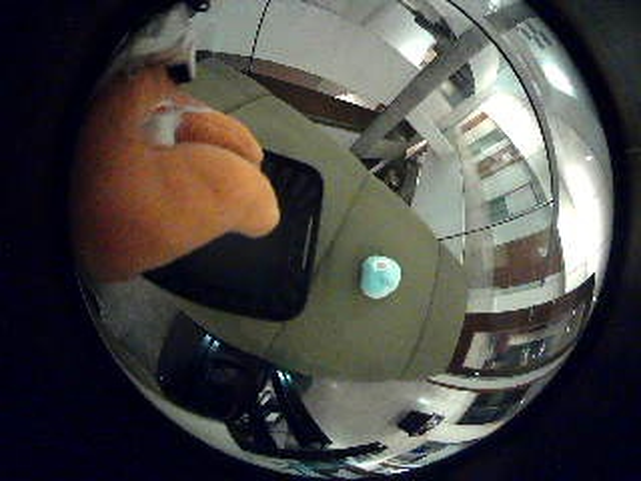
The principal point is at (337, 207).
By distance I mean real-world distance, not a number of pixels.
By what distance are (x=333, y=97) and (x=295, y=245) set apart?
5212 millimetres

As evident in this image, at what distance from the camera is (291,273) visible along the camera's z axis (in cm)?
31.1

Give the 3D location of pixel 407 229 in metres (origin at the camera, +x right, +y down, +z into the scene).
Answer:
(0.305, 0.109, 0.623)

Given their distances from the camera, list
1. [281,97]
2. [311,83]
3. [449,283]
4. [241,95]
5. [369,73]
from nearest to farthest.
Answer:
1. [241,95]
2. [449,283]
3. [369,73]
4. [281,97]
5. [311,83]

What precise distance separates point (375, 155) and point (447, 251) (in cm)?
553.9

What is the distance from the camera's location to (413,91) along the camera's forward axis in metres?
3.12

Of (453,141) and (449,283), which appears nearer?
(449,283)

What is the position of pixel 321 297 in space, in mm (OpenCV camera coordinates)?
(-47, 253, 365)

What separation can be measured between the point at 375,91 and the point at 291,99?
2.29m

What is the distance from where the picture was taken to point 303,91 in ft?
12.07

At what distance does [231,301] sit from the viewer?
20.4 cm

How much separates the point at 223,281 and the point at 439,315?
0.91m

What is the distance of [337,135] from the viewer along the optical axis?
4.79m

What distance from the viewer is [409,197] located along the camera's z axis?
4.43m

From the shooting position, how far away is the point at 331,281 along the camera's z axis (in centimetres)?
39.4

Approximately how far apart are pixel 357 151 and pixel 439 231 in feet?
13.76

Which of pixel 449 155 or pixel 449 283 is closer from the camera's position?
pixel 449 283

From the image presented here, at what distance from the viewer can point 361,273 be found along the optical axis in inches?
16.20

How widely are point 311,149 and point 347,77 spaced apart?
3.82 metres

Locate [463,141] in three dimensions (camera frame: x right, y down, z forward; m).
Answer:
(4.257, -2.162, 3.871)

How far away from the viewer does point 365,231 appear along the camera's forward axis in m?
0.51

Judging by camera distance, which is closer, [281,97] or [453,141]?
[281,97]

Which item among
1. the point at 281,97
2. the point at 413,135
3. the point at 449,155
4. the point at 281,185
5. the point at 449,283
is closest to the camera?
the point at 281,185
